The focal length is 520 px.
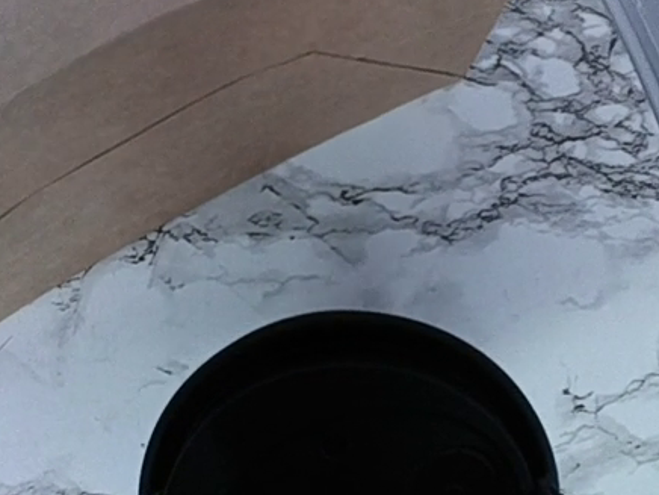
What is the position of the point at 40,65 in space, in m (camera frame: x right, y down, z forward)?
(-0.065, -0.041, 0.101)

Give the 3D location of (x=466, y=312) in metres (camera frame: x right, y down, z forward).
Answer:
(0.056, 0.027, 0.209)

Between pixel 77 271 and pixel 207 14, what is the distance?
145 mm

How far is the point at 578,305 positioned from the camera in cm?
21.0

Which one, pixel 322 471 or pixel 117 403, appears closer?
pixel 322 471

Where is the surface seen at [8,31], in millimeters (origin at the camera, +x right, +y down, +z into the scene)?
(-79, -53, 104)

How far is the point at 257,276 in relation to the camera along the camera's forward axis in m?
0.212

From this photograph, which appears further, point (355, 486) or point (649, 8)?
point (649, 8)

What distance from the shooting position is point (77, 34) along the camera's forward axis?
10.2cm

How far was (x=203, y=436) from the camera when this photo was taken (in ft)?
0.294

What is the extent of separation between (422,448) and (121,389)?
6.36 inches

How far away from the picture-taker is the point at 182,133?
155 millimetres

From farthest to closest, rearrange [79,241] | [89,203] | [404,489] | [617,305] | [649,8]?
[649,8] > [617,305] > [79,241] > [89,203] > [404,489]

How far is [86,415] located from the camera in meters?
0.203

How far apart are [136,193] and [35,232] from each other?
0.039 m

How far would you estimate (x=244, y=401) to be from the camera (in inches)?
3.57

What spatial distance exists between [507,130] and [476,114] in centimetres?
1.6

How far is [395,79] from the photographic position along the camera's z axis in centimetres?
19.2

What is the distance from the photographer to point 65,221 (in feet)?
0.543

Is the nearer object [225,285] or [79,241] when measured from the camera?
[79,241]

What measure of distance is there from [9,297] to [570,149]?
25.7 cm

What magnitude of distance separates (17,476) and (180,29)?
211 mm

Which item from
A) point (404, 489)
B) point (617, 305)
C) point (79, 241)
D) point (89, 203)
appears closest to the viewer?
point (404, 489)
